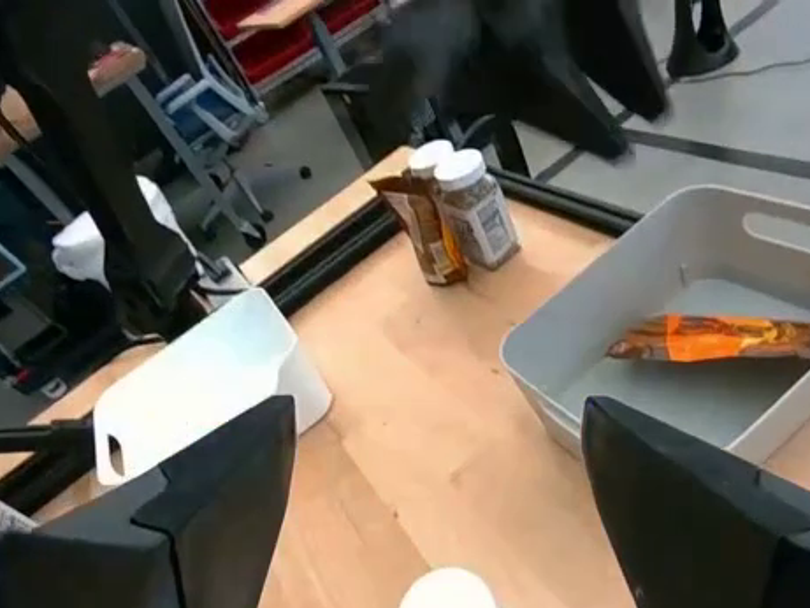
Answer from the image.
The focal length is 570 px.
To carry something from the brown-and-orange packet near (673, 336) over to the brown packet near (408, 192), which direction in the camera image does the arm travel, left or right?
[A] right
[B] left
B

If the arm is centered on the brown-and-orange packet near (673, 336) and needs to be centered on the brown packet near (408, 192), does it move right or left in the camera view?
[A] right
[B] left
B

